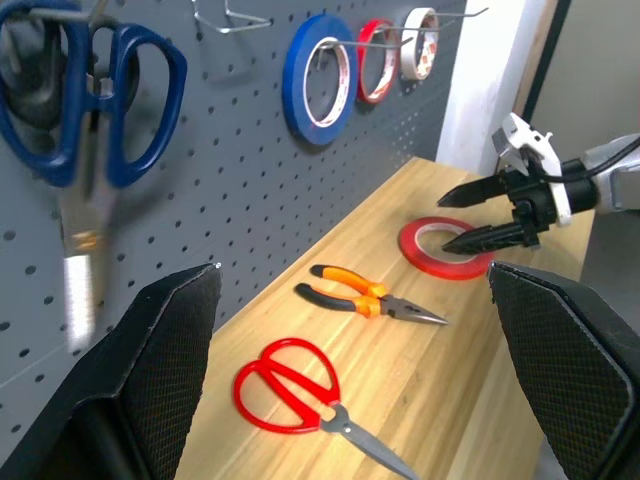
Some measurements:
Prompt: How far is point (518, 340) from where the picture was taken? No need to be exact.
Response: Approximately 9 cm.

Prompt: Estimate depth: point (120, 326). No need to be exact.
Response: Estimated at 7 cm.

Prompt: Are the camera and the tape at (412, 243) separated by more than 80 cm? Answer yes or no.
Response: no

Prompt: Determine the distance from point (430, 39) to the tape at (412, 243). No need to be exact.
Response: My estimate is 29 cm.

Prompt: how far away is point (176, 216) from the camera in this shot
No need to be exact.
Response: The depth is 28 cm.

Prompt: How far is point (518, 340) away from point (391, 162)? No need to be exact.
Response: It comes to 53 cm.

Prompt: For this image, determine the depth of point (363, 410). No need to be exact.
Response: Looks like 32 cm.

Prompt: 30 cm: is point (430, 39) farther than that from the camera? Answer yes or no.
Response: yes

